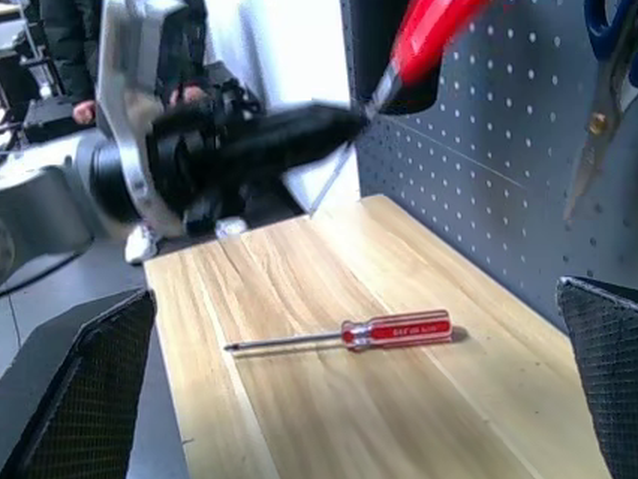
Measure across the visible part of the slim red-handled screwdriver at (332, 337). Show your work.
True size ≈ 18.3 cm
Endpoints: (225, 349), (451, 325)
Size in the image = √((451 − 225)² + (349 − 325)²) = 227 px
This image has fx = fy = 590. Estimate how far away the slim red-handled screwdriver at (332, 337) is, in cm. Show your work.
Distance = focal length × true size ÷ size in the image = 590 × 18.3 ÷ 227 = 47.6 cm
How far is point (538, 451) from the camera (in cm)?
35.9
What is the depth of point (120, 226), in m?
0.315
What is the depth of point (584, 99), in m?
0.357
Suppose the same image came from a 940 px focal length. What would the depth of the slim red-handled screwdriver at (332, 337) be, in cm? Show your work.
Distance = focal length × true size ÷ size in the image = 940 × 18.3 ÷ 227 = 75.8 cm
